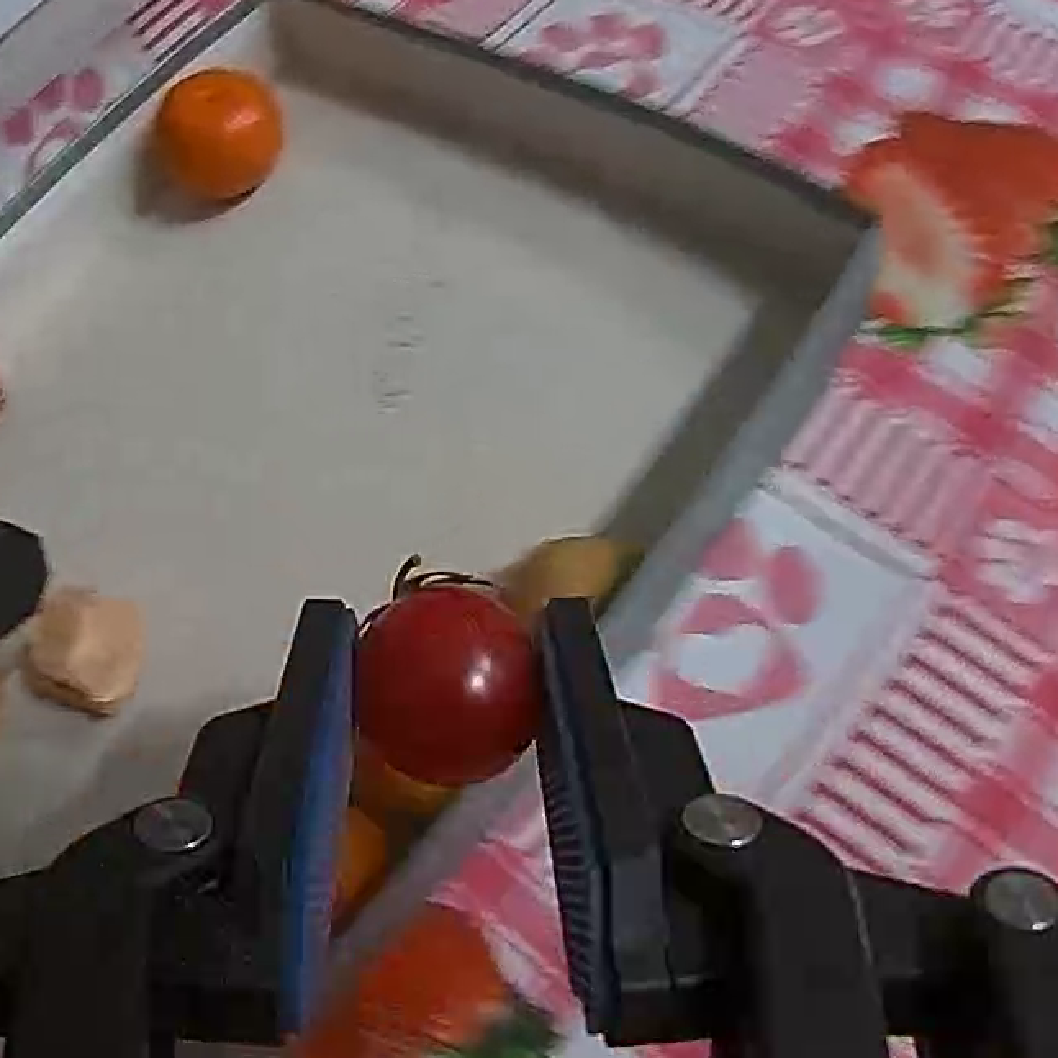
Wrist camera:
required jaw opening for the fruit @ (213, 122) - 37 millimeters
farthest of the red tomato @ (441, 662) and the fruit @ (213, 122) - the fruit
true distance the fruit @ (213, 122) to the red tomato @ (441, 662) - 201 millimeters
